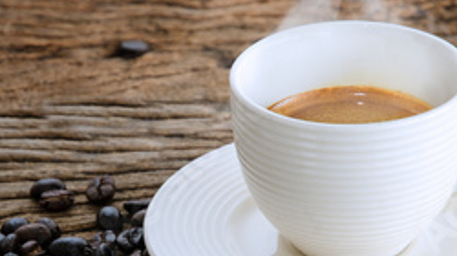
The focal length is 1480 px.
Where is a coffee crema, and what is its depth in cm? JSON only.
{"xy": [350, 105], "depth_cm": 54.7}
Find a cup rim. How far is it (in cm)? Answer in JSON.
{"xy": [355, 125], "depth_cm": 47.8}
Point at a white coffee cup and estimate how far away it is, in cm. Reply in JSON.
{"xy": [366, 160], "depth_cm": 48.4}
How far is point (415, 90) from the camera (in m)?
0.543
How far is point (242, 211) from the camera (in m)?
0.555
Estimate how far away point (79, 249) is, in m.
0.560
